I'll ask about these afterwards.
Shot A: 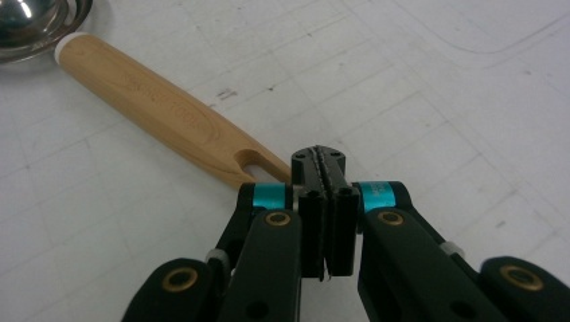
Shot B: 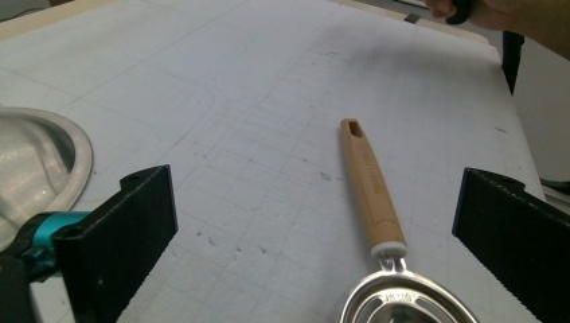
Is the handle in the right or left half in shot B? right
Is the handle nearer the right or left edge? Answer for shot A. left
